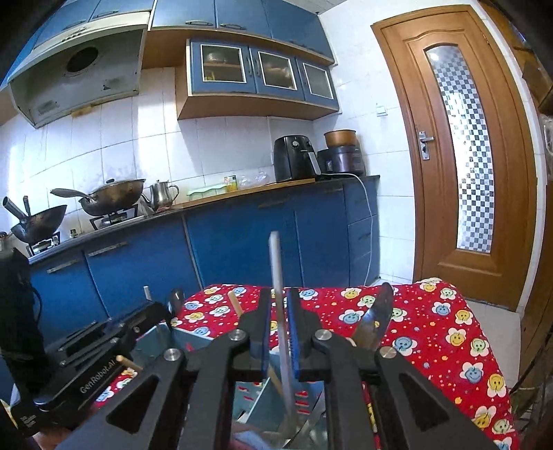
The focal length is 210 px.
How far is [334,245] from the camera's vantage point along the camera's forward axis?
1136 millimetres

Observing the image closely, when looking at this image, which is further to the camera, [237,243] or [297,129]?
[297,129]

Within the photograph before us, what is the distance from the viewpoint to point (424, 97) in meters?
0.828

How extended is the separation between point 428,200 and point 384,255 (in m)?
0.543

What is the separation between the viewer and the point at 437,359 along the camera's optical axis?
175 mm

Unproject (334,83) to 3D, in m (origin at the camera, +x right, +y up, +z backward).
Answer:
(0.446, 1.226, -1.277)

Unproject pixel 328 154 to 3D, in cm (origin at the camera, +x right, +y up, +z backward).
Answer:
(34.2, 57.2, -129.7)

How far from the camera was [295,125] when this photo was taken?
148.9cm

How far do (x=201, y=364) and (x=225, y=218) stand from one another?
714mm

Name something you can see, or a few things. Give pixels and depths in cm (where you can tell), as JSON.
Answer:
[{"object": "wooden door", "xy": [463, 149]}, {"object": "black air fryer", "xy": [293, 158], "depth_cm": 113.1}, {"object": "steel kettle", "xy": [164, 192], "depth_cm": 95.8}, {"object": "stove", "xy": [117, 217], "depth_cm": 71.0}, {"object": "white chopstick", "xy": [277, 277], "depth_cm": 12.9}, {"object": "tabletop", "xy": [432, 332], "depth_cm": 22.2}]

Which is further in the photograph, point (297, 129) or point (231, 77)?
point (297, 129)

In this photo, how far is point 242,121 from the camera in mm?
1247

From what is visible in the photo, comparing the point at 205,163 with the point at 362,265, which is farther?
the point at 362,265

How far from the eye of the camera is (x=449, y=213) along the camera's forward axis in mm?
962

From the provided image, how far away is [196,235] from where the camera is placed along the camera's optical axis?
2.285 ft

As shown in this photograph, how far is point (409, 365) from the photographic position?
0.187ft

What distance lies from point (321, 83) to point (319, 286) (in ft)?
4.536

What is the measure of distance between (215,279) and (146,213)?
0.596 meters
